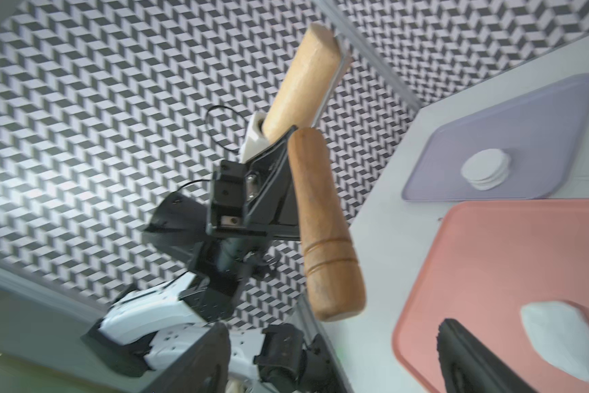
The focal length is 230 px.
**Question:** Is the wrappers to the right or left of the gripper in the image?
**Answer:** right

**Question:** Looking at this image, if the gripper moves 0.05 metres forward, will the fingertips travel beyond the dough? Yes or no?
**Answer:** no

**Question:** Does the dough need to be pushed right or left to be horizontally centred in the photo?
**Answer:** left

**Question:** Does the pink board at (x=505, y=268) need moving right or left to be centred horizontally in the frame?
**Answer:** left

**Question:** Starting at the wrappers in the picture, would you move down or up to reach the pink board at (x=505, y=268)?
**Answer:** down

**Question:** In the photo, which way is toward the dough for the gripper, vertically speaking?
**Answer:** down

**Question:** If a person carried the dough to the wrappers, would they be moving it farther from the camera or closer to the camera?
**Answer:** farther

